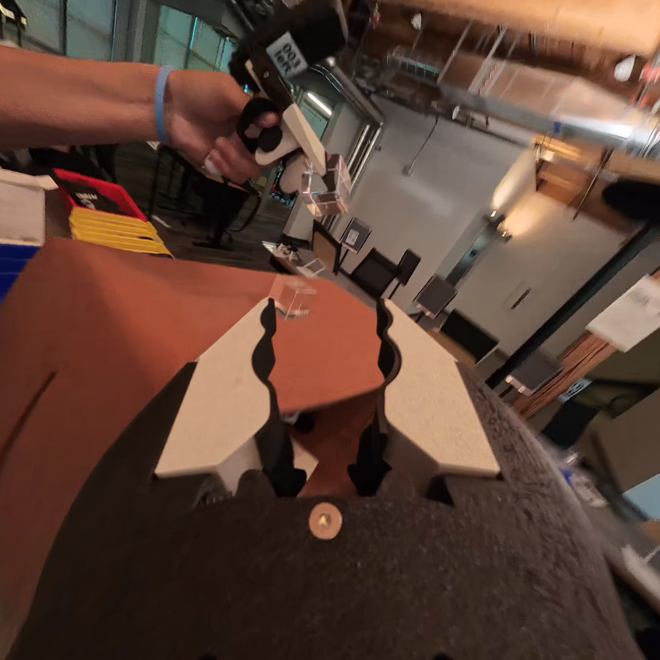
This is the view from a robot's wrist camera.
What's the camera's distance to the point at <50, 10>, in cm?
467.1 cm

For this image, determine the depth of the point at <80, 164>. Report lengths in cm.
240.8 cm

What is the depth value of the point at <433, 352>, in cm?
9.6 cm

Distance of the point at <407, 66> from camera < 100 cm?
no

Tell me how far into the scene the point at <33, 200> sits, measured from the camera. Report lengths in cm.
93.7 cm

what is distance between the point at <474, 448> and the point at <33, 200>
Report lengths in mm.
1432 mm

